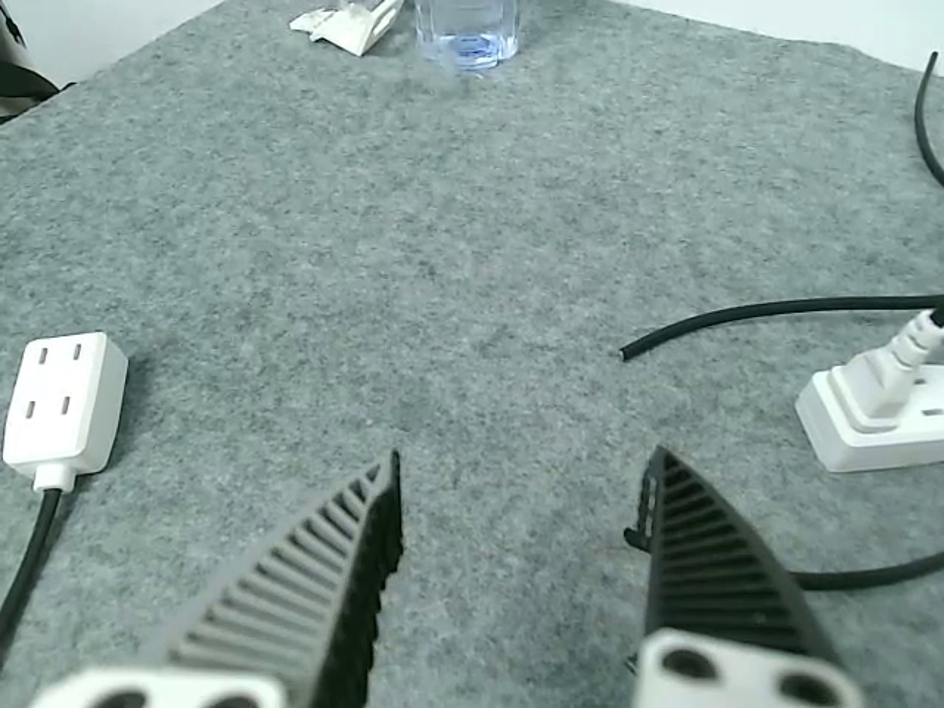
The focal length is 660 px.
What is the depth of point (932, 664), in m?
0.183
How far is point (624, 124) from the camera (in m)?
0.351
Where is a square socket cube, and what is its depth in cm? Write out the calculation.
Pixel: (59, 397)
Opposite edges: (49, 488), (80, 333)
Span in the image = √((80 − 49)² + (488 − 333)²) = 158 px
Actual span ≈ 5.6 cm
Distance = focal length × actual span ÷ span in the image = 660 × 5.6 ÷ 158 = 23.4 cm
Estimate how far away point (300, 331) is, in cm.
26.6
